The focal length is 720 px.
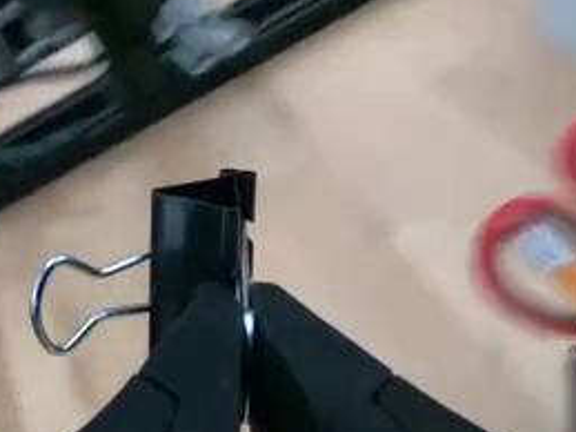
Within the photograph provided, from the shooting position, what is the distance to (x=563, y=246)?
0.229 meters

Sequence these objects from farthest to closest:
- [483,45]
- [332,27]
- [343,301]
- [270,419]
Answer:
[332,27], [483,45], [343,301], [270,419]

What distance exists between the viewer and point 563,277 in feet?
0.749

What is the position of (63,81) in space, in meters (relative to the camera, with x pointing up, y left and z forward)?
(0.124, 0.207, 0.629)

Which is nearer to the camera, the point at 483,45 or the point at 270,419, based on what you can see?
the point at 270,419

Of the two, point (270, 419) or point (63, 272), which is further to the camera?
point (63, 272)

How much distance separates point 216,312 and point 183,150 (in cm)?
44.9

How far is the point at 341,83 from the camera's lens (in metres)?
0.533

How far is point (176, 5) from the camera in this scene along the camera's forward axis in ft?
1.890

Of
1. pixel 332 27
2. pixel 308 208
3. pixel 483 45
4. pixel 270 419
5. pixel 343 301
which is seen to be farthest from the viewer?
pixel 332 27

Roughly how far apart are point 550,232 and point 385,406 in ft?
0.578

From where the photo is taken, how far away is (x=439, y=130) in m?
0.475

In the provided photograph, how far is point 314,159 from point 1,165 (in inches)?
9.47

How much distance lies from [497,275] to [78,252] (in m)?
0.324

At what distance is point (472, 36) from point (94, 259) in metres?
0.308

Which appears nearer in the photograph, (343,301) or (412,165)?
(343,301)

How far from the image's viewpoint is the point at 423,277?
0.403 meters

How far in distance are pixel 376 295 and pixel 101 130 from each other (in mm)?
263

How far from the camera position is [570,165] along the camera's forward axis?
0.747ft

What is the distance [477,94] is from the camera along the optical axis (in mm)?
487

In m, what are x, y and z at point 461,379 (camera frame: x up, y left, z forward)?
(-0.077, -0.079, 0.359)

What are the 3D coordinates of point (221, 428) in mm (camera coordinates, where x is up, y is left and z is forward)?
(-19, 6, 63)

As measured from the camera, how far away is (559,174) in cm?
42.5
